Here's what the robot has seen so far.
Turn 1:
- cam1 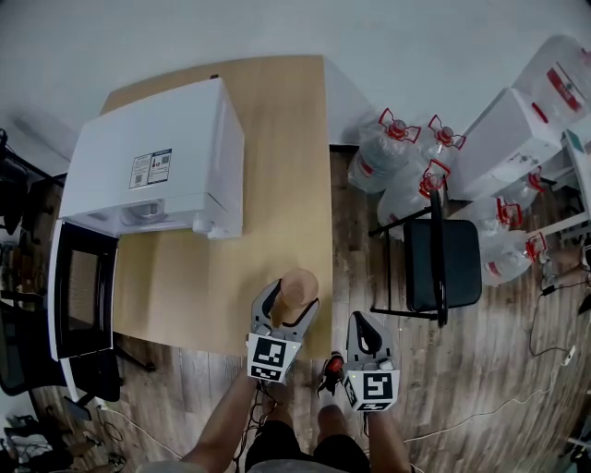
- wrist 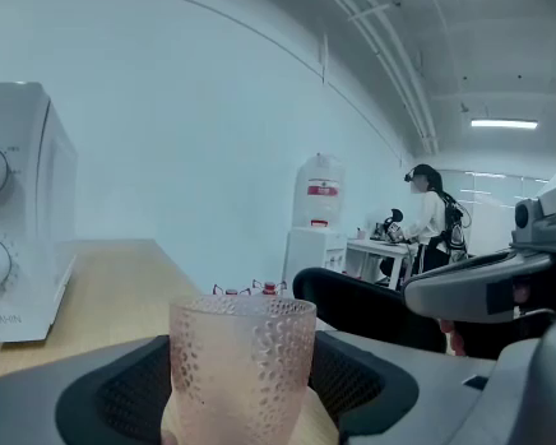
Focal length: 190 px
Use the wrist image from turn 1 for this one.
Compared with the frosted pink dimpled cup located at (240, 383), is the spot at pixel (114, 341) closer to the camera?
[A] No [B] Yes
[A] No
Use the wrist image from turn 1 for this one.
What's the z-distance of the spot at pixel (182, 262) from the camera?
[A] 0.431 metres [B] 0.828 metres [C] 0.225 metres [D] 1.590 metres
[B] 0.828 metres
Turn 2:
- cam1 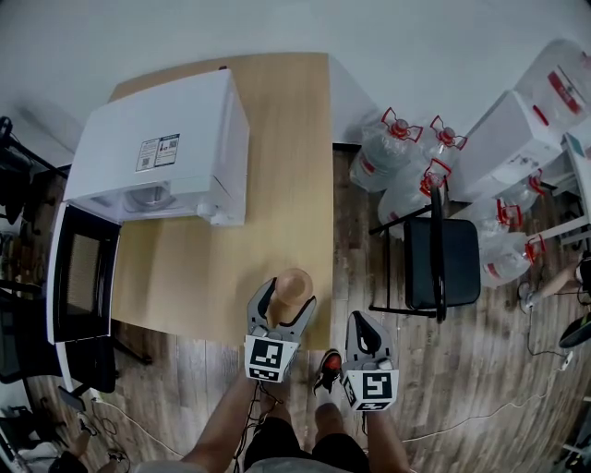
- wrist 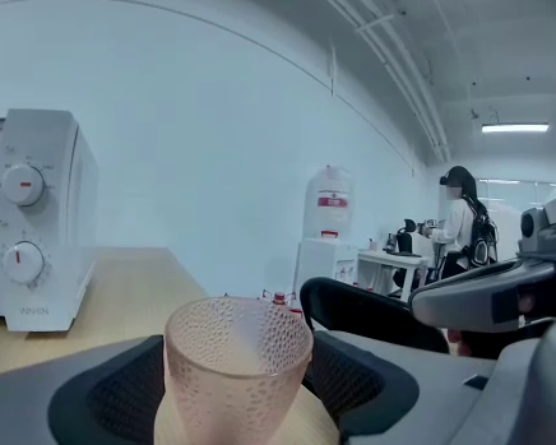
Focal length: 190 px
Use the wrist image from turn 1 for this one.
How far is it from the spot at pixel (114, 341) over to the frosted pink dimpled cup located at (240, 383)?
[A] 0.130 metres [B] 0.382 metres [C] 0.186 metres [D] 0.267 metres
[C] 0.186 metres
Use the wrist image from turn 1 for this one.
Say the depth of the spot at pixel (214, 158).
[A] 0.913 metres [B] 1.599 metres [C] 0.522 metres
[A] 0.913 metres
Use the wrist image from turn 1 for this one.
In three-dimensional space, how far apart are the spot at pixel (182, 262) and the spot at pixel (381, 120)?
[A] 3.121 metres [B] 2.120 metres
[A] 3.121 metres
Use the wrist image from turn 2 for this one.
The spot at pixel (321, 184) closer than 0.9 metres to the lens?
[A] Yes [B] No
[B] No
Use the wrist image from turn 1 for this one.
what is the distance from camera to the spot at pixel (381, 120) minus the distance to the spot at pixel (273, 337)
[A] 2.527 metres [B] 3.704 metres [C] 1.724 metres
[A] 2.527 metres
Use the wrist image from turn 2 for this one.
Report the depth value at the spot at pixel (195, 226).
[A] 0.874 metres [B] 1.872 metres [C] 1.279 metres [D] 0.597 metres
[A] 0.874 metres
